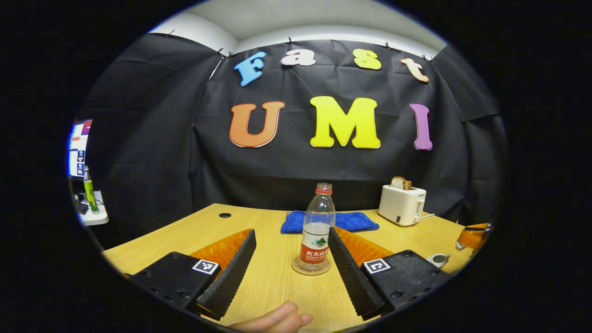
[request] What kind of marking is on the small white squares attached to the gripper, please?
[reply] Black-and-white square tag patterns
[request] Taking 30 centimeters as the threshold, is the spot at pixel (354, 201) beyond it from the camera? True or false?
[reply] true
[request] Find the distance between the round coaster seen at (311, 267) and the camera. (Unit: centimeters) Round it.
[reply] About 23 centimeters.
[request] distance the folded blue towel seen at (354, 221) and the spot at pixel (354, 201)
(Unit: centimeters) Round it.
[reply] I get 17 centimeters.
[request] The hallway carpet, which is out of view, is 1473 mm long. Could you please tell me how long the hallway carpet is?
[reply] 1473 mm
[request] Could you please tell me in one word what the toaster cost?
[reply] Unknown
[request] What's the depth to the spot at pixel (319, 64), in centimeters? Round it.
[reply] Close to 62 centimeters.
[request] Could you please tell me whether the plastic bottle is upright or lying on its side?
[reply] It is upright.
